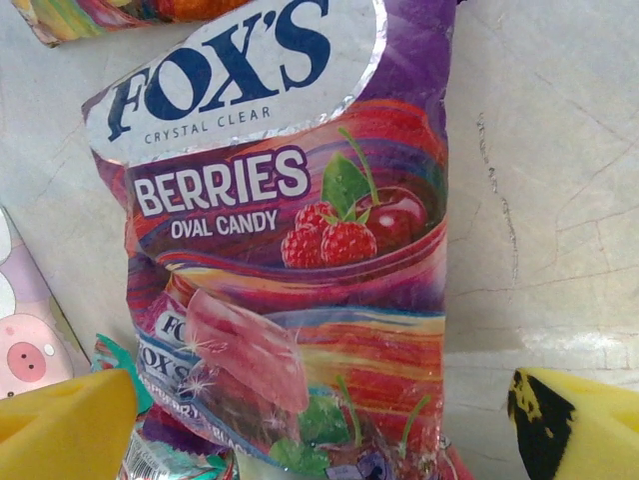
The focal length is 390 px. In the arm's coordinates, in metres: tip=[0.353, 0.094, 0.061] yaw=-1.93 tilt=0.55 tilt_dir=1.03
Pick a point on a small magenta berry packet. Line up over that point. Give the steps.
Small magenta berry packet: at (290, 220)
Spot straight below the gripper: (321, 389)
Error right in the image ≈ -0.012 m
Error up in the image ≈ 0.038 m
Image right, in the arm's axes = (cos(yaw), sin(yaw)) = (cos(-1.93), sin(-1.93)) = (-0.352, -0.936)
Image up, in the arm's axes = (-sin(yaw), cos(yaw)) = (0.936, -0.352)
Move = error right × image right + error up × image up = -0.012 × (-0.352, -0.936) + 0.038 × (0.936, -0.352) = (0.040, -0.002) m
Goal = tip + move = (0.353, 0.094) + (0.040, -0.002) = (0.393, 0.092) m
Length of the move = √(0.040² + (-0.002)²) = 0.040 m
Lined up already (within 0.02 m)? 0.040 ≥ 0.02, so no
